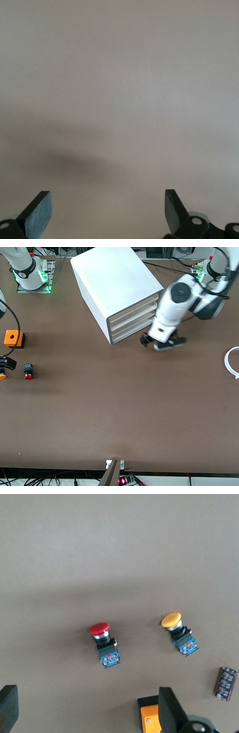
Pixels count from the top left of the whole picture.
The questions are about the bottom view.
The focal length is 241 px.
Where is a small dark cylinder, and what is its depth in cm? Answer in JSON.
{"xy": [226, 683], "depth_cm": 47.5}
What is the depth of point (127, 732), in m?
0.501
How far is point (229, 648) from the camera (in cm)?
48.9
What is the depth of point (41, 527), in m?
0.416
